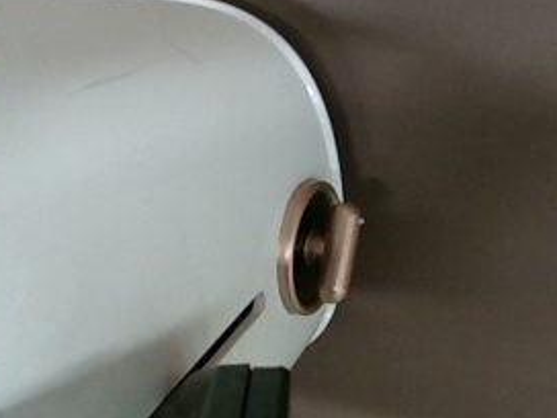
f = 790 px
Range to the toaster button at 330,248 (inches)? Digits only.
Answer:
8.9
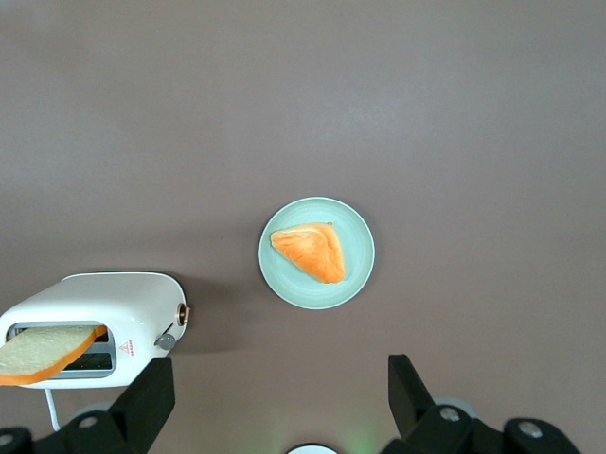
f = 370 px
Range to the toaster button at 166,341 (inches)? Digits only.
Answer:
20.7
